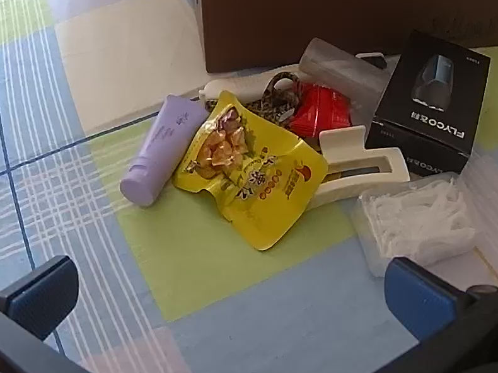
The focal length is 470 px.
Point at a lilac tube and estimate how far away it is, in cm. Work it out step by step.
Pixel: (161, 149)
Edges: (143, 140), (180, 160)
Size in pixels = √((180 − 143)² + (160 − 140)²) = 42 px
True size ≈ 3.2 cm
Distance = focal length × true size ÷ size in pixels = 470 × 3.2 ÷ 42 = 35.8 cm
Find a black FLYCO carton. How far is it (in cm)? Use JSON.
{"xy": [430, 104], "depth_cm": 34.1}
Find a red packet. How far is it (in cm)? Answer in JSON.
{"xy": [319, 111], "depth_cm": 36.1}
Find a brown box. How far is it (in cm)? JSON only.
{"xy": [355, 11], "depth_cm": 38.7}
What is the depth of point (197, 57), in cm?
44.2
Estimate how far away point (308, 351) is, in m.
0.28
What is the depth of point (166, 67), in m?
0.43
